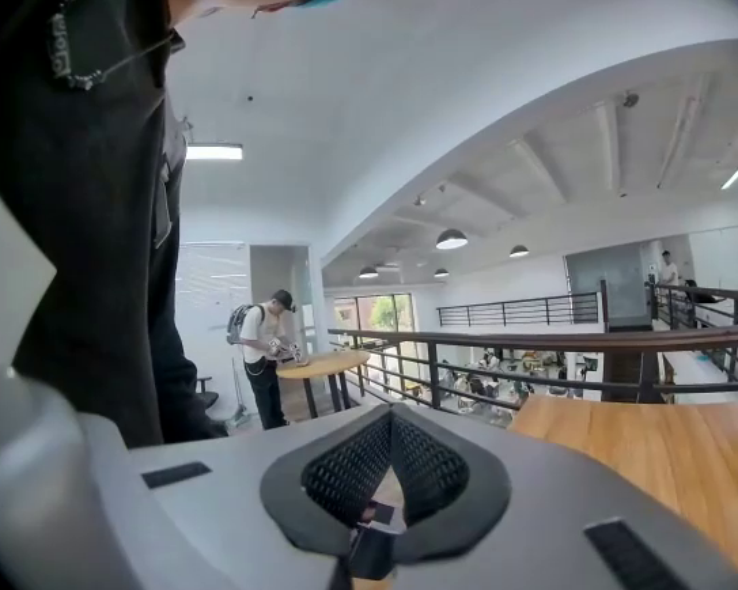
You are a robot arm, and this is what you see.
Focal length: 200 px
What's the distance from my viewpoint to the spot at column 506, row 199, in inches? ~166.6 inches
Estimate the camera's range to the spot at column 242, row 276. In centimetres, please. ~265.3 centimetres
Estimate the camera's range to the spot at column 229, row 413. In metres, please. ~2.294 metres
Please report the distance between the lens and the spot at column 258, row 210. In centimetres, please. ~280.6 centimetres
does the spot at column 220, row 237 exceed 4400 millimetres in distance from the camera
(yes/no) no
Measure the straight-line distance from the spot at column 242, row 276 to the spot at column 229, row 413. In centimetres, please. ~187.4 centimetres
